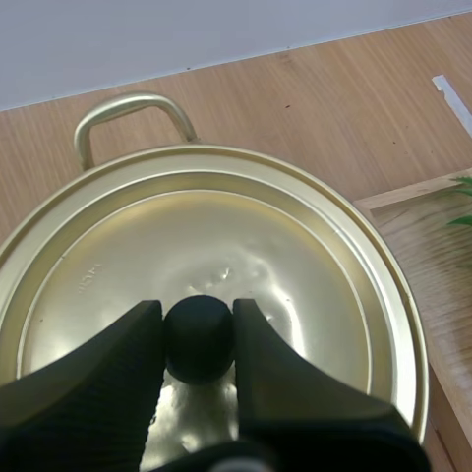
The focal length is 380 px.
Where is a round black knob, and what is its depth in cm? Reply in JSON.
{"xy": [198, 324], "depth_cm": 12.0}
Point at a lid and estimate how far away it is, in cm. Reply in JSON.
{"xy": [171, 223], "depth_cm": 16.6}
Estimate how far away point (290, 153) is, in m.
0.268
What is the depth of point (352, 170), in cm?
26.5
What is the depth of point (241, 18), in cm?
26.6
